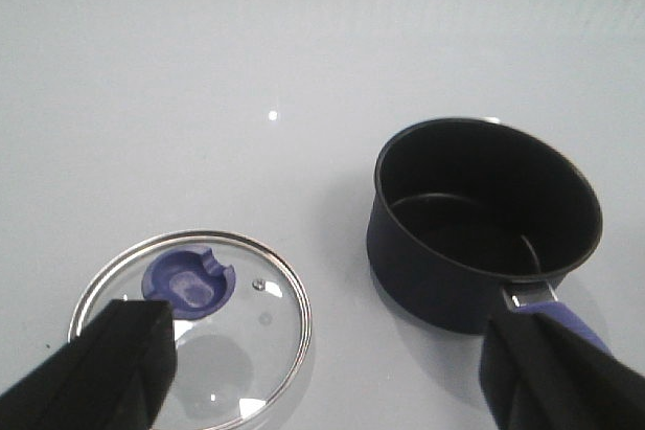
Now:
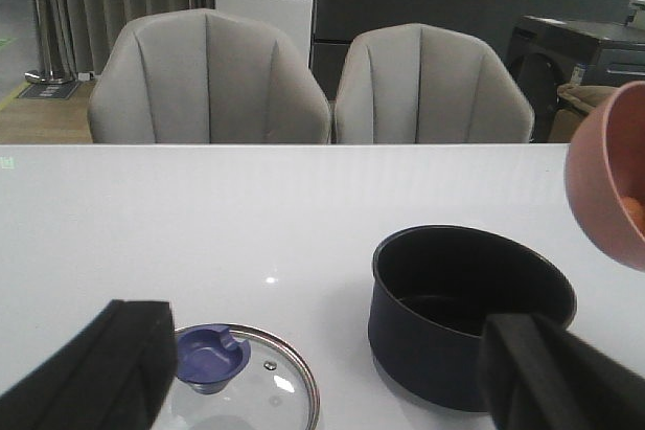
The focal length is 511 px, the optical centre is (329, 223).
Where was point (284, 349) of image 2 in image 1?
[274, 261]
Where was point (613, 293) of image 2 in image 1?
[635, 189]
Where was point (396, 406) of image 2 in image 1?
[392, 324]
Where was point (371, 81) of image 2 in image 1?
out of view
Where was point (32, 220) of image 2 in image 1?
out of view
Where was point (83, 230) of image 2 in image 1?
[44, 104]
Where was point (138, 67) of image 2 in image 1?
out of view
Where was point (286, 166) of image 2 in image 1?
[279, 17]
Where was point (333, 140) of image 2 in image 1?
out of view
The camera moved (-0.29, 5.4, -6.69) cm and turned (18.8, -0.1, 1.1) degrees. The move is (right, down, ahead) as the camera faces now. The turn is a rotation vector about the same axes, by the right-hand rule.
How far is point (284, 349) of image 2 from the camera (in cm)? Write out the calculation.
Match in image 1: (274, 261)
Lens distortion: small
With the camera's turn undone = (274, 261) rotated by (-18.8, 0.1, -1.1) degrees = (273, 442)
Disparity in y = 442 - 349 = 93 px
Pixels from centre = 442 - 223 = 219 px
Depth = (focal length × move down - pixels from centre × move ahead) / disparity = (511 × 5.4 - 219 × (-6.69)) / 93 = (2759.4 - (-1465.11)) / 93 = 4224.51 / 93 = 45.4 cm
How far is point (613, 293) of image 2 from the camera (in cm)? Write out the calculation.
Match in image 1: (635, 189)
Lens distortion: small
With the camera's turn undone = (635, 189) rotated by (-18.8, 0.1, -1.1) degrees = (647, 354)
Disparity in y = 354 - 293 = 61 px
Pixels from centre = 354 - 223 = 131 px
Depth = (focal length × move down - pixels from centre × move ahead) / disparity = (511 × 5.4 - 131 × (-6.69)) / 61 = (2759.4 - (-876.39)) / 61 = 3635.79 / 61 = 59.6 cm
